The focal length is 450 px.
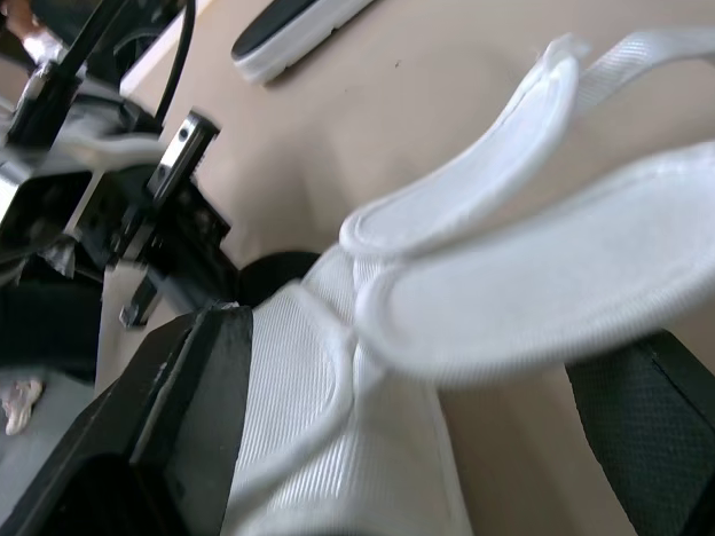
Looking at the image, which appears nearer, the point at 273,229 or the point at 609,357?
the point at 609,357

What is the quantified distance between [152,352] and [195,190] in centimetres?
15.3

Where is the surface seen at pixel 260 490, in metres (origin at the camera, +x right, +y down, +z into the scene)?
(-0.024, 0.055, 0.108)

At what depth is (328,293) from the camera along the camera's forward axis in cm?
15.1

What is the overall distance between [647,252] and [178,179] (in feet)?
0.59

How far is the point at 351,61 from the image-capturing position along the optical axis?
29.4cm

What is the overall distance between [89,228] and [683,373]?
0.697 ft

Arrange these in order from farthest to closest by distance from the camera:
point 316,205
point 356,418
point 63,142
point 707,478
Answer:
1. point 316,205
2. point 63,142
3. point 356,418
4. point 707,478

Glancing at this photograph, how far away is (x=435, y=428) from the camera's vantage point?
114 mm

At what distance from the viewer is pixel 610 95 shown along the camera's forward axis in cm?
12.9

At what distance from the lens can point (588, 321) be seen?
72mm

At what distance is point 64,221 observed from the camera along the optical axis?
0.18 m

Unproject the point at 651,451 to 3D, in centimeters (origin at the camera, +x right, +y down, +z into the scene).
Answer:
(4.5, 2.8, 6.7)

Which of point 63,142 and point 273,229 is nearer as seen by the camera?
point 63,142

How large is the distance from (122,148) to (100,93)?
0.157ft

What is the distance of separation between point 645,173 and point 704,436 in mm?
61

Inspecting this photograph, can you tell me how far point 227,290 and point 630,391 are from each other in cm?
15.9

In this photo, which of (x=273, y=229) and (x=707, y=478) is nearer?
(x=707, y=478)

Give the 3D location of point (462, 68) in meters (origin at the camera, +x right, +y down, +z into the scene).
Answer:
(0.051, -0.098, 0.219)

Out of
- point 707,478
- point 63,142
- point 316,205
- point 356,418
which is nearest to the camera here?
point 707,478

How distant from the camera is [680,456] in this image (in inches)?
2.43

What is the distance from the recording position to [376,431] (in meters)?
0.11

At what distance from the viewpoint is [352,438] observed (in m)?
0.11
